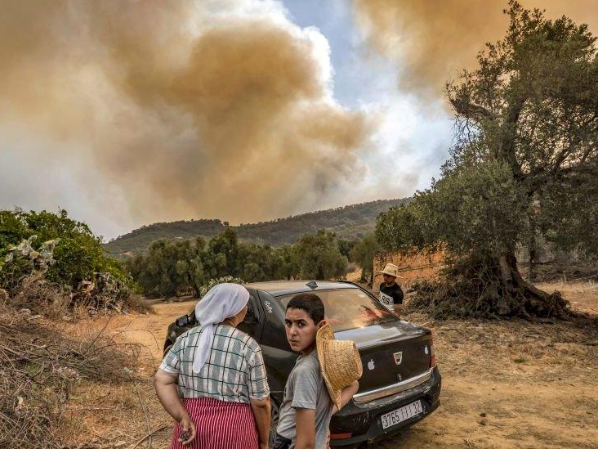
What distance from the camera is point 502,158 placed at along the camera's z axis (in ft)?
36.0

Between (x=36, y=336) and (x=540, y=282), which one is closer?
(x=36, y=336)

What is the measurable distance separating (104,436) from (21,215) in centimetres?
1268

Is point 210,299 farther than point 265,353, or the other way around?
point 265,353

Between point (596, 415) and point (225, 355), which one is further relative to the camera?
point (596, 415)

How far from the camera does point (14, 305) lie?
7.97 metres

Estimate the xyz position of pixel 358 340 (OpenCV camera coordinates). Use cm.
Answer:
(56, 112, 410)

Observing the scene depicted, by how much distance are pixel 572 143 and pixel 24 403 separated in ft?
38.4

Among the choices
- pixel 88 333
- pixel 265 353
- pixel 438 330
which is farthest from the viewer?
pixel 438 330

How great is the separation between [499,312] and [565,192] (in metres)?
3.44

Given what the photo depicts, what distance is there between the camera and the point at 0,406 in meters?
4.11

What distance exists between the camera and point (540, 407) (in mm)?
5616

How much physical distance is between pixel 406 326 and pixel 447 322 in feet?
24.4

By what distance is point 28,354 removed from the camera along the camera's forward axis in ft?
17.7

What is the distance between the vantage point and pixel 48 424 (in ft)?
14.0

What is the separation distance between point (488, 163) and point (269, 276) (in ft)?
103

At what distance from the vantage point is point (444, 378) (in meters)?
7.00

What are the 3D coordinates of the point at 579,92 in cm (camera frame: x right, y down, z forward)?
(643, -305, 1012)

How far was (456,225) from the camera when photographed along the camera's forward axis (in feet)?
34.6

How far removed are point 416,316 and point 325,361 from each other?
11.0 metres

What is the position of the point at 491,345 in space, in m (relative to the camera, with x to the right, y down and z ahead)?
(3.98, 2.52, 9.03)

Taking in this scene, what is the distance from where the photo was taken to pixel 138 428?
4.91 metres

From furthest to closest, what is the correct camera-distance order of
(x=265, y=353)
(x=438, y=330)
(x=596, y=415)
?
(x=438, y=330), (x=596, y=415), (x=265, y=353)
